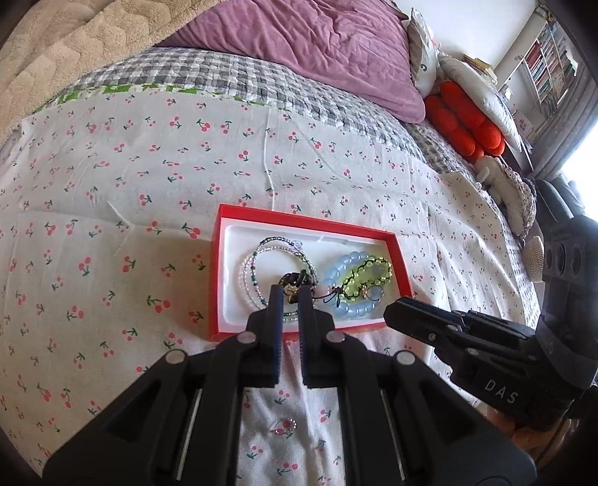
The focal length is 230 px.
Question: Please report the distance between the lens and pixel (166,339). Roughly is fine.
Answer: 14 cm

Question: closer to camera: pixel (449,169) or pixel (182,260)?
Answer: pixel (182,260)

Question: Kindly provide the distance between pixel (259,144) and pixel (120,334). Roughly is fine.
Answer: 26 cm

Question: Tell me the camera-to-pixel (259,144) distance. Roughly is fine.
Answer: 28 cm

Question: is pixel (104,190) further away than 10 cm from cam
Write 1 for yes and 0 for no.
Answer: 1

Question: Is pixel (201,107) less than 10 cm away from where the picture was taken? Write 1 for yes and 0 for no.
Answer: 0

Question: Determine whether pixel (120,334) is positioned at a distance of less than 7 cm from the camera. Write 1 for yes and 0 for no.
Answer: 0

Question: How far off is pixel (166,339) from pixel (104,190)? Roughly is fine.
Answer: 14 cm

